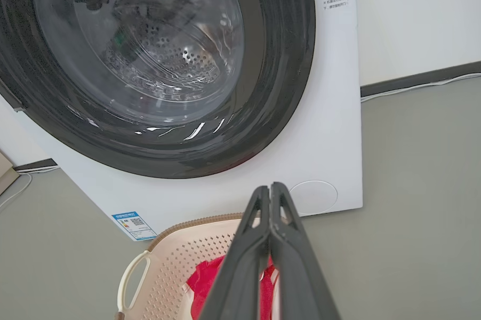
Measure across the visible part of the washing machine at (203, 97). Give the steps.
True span ≈ 59.5 cm
Edges: (3, 97), (359, 97)
Apparent span = 359 - 3 = 356 px
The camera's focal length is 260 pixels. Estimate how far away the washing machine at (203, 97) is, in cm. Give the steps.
Distance from the camera = focal length × true span / apparent span = 260 × 59.5 / 356 = 43.5 cm
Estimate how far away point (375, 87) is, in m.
1.113
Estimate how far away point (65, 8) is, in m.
0.385
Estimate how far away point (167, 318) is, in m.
0.520
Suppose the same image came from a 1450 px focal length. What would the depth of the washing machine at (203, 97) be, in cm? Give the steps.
Distance from the camera = focal length × true span / apparent span = 1450 × 59.5 / 356 = 242.3 cm
